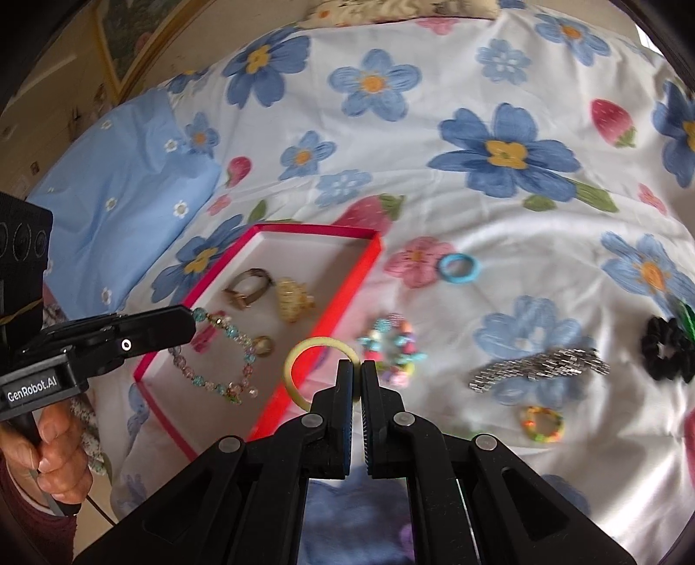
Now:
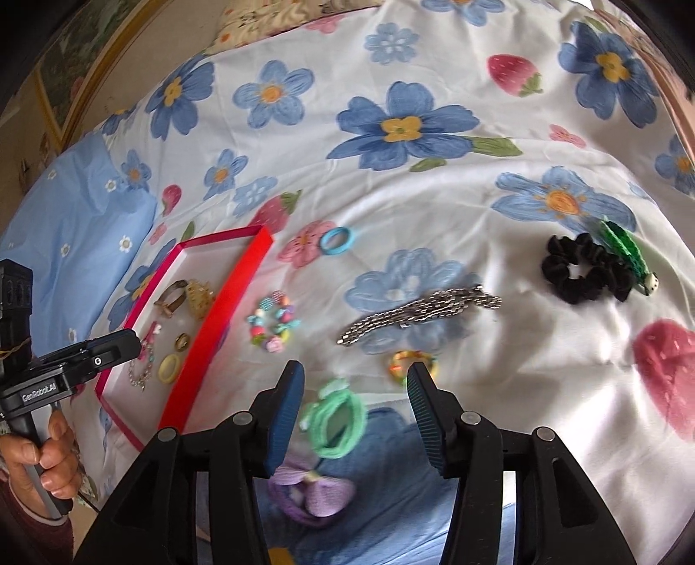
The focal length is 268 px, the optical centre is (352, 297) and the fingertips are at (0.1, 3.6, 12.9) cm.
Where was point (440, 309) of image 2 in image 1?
[563, 367]
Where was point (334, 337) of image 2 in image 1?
[464, 379]
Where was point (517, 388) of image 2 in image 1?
[616, 450]
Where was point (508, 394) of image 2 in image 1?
[608, 455]
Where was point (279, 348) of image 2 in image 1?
[404, 383]
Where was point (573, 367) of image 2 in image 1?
[651, 436]
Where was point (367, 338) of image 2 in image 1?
[498, 387]
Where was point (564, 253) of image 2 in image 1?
[659, 334]
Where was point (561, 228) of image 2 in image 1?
[655, 306]
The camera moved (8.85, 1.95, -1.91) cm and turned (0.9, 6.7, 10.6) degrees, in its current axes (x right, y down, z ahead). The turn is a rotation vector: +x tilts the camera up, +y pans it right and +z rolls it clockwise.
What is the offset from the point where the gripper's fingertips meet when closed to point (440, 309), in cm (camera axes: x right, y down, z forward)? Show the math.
In image 1: (563, 367)
Lens distortion: too large to triangulate
Depth by eye ≈ 19.4 cm
Right of the camera ≈ 6.6 cm
Down from the camera ≈ 0.9 cm
Offset = (right, down, depth) - fingertips = (6.6, 0.9, 19.4) - (0.1, 3.6, 12.9) = (6.5, -2.7, 6.5) cm
Would the fingertips close on that exact spot? no
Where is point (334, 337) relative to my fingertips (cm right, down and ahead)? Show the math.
In image 1: (464, 379)
Lens distortion: too large to triangulate
Depth by eye ≈ 21.2 cm
Right of the camera = (x - centre x) × depth / focal length = (334 - 352) × 21.2 / 268 = -1.4 cm
Down from the camera = (y - centre y) × depth / focal length = (337 - 297) × 21.2 / 268 = 3.2 cm
Offset = (right, down, depth) - fingertips = (-1.4, 3.2, 21.2) - (0.1, 3.6, 12.9) = (-1.5, -0.4, 8.3) cm
Would the fingertips close on that exact spot? no
